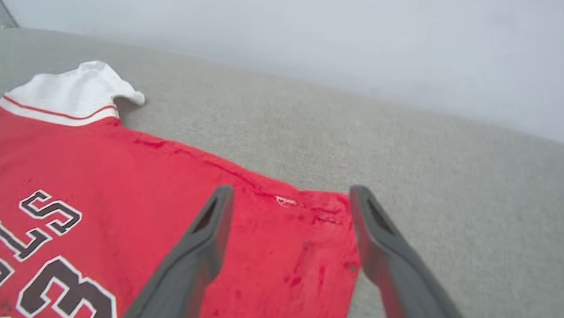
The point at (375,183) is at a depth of 275 mm.
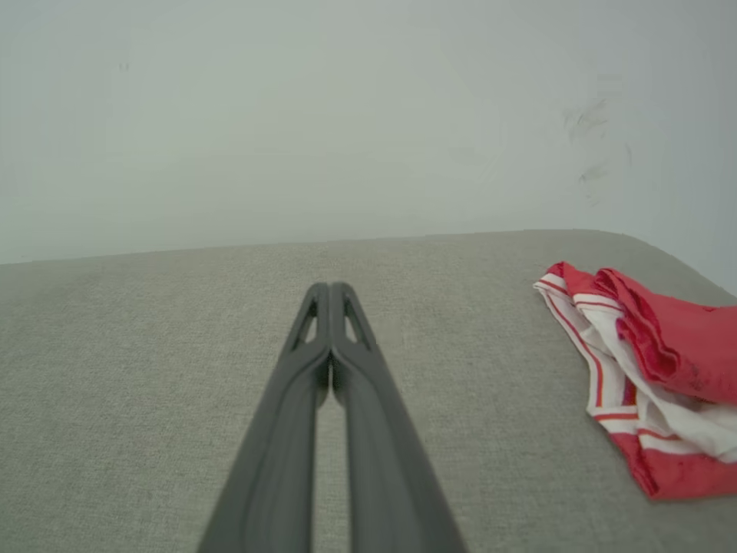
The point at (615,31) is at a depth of 550 mm.
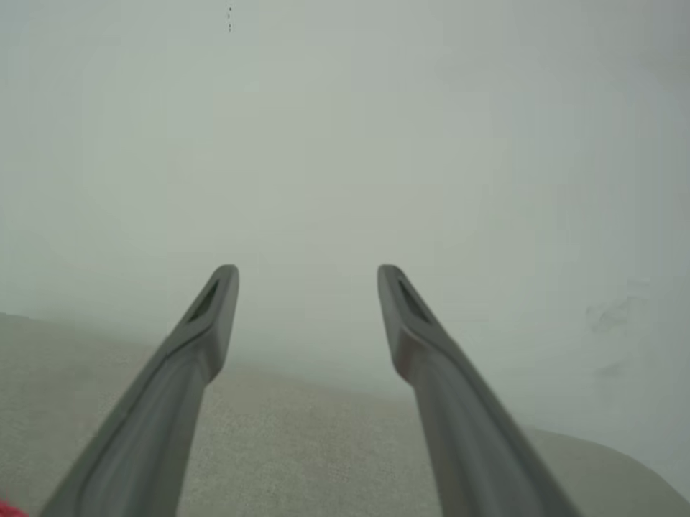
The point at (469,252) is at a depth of 577 mm.
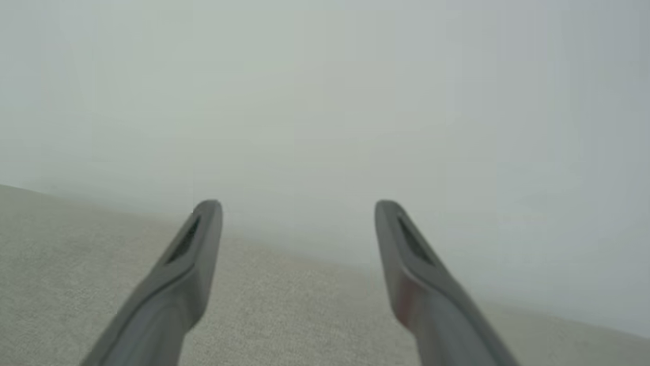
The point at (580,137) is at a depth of 495 mm.
